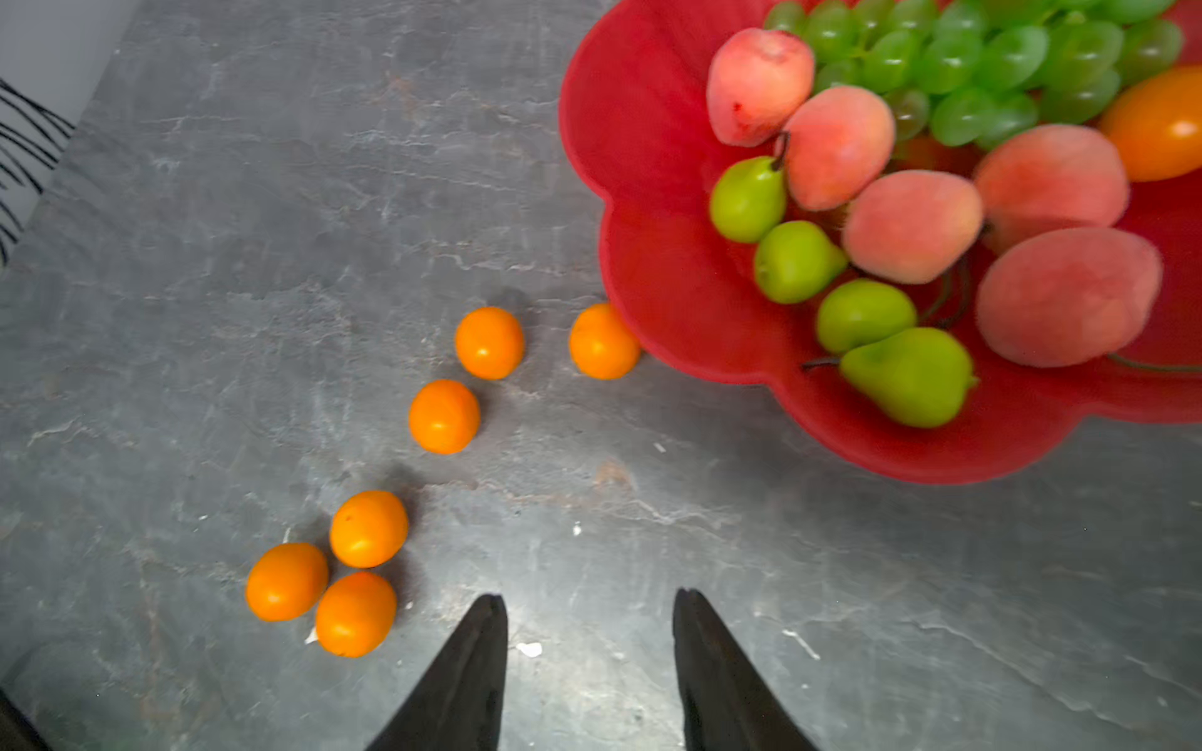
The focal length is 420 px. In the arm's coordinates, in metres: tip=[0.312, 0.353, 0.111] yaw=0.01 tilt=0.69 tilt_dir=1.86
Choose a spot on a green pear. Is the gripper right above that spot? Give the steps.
Green pear: at (911, 371)
Spot straight below the gripper: (641, 540)
Gap right in the image ≈ 0.092 m
Gap up in the image ≈ 0.059 m
Image right, in the arm's axes = (cos(yaw), sin(yaw)) = (cos(0.01), sin(0.01)) = (1.000, 0.010)
Image up, in the arm's axes = (-sin(yaw), cos(yaw)) = (-0.010, 1.000)
Move = gap right · image right + gap up · image up = 0.092 · (1.000, 0.010) + 0.059 · (-0.010, 1.000) = (0.091, 0.060) m
Goal = tip + move = (0.312, 0.353) + (0.091, 0.060) = (0.403, 0.413) m
Length of the move = √(0.091² + 0.060²) = 0.109 m
Lined up (within 0.02 m)? 0.109 ≥ 0.02, so no
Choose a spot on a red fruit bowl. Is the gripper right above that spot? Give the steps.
Red fruit bowl: at (648, 158)
Spot straight below the gripper: (641, 540)
Gap right in the image ≈ 0.010 m
Gap up in the image ≈ 0.157 m
Image right, in the arm's axes = (cos(yaw), sin(yaw)) = (cos(0.01), sin(0.01)) = (1.000, 0.010)
Image up, in the arm's axes = (-sin(yaw), cos(yaw)) = (-0.010, 1.000)
Move = gap right · image right + gap up · image up = 0.010 · (1.000, 0.010) + 0.157 · (-0.010, 1.000) = (0.008, 0.157) m
Goal = tip + move = (0.312, 0.353) + (0.008, 0.157) = (0.320, 0.510) m
Length of the move = √(0.008² + 0.157²) = 0.157 m
Lined up (within 0.02 m)? 0.157 ≥ 0.02, so no
